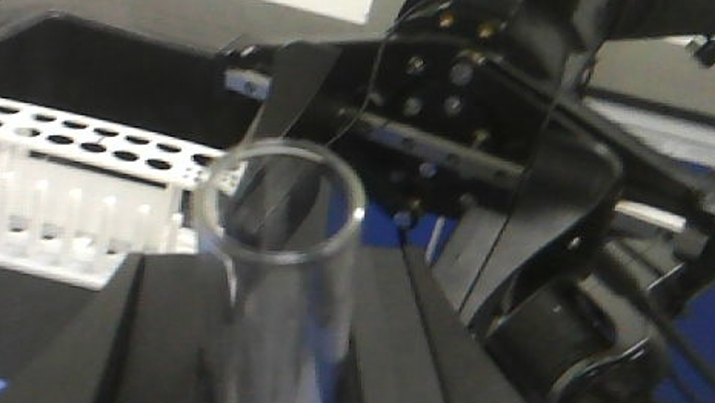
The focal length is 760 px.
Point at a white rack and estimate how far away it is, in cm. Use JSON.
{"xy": [68, 180], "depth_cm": 61.0}
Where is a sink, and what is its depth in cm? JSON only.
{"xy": [108, 68], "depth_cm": 124.2}
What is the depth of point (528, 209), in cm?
21.8
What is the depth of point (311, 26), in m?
1.516
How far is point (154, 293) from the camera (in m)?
0.105
